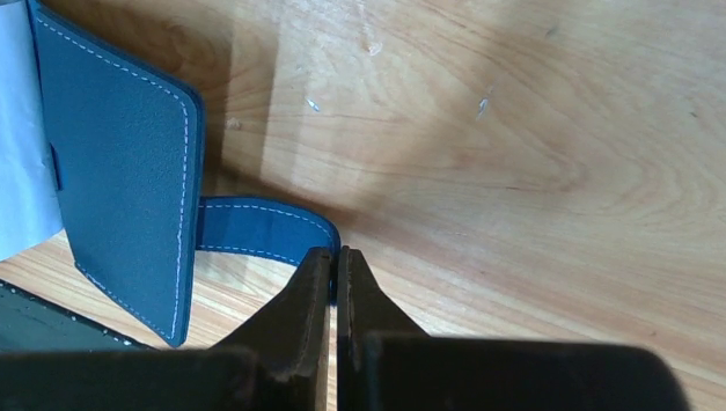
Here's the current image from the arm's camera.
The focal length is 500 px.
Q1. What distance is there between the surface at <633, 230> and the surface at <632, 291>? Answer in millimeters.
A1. approximately 21 mm

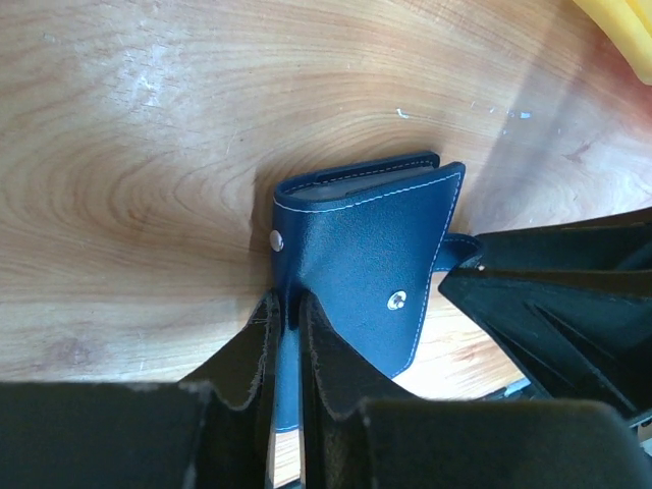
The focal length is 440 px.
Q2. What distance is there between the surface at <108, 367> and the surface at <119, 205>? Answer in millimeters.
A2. approximately 53 mm

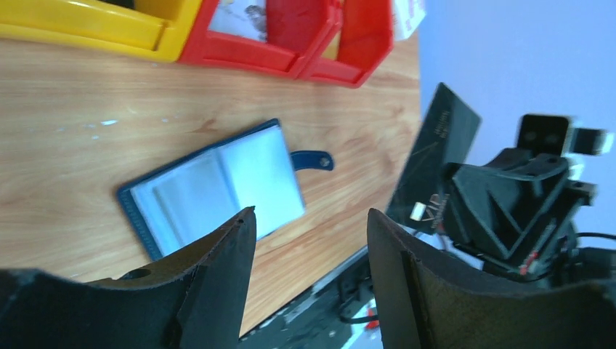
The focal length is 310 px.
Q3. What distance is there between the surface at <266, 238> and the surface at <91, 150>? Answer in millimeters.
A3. approximately 177 mm

